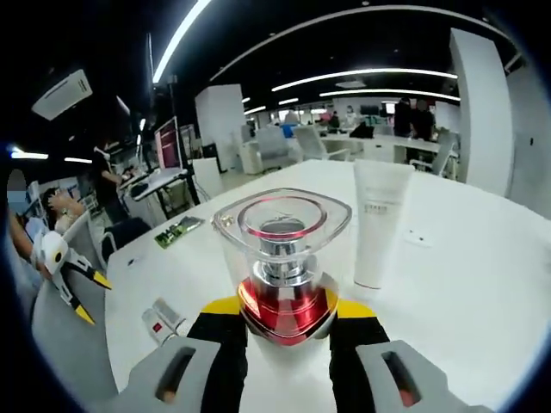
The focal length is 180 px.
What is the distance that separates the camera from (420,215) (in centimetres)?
39.0

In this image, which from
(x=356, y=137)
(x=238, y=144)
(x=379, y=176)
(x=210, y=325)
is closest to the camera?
(x=210, y=325)

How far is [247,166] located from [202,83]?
2.70m

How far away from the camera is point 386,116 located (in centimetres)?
375.8

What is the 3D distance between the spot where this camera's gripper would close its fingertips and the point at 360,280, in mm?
120

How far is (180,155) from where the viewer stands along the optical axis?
2.047 feet

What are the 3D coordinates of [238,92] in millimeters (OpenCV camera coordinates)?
(-1307, -3304, 3959)

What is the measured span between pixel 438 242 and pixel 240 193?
26.33 inches

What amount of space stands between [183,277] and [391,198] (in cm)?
37.0

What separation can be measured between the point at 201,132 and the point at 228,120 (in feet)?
2.75

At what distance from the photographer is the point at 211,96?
3578 mm

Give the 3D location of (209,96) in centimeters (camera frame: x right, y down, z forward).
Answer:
(-192.5, -296.7, 354.8)

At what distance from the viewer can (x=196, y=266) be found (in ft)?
1.11

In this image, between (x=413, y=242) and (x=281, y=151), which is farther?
(x=281, y=151)

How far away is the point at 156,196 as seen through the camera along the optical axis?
1.48m

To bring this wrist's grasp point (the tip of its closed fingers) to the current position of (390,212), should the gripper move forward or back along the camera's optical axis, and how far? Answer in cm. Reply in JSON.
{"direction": "forward", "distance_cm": 2.9}

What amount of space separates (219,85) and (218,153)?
1883mm

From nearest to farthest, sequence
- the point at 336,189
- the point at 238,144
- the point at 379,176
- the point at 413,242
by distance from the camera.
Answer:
the point at 379,176
the point at 413,242
the point at 336,189
the point at 238,144

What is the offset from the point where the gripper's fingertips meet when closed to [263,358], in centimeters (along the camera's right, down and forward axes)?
(-3.9, 11.7, 4.1)

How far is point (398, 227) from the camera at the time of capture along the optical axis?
16.1 cm

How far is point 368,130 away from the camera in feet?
7.01

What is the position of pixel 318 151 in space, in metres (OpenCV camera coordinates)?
(0.337, -0.666, 1.810)

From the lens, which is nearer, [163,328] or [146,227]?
[163,328]

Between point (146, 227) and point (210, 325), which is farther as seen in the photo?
point (146, 227)

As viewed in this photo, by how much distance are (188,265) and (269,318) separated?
1.136ft

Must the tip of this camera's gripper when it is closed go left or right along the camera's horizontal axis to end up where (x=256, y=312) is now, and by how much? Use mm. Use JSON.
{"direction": "left", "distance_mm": 24}

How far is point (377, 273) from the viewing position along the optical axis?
0.629 feet
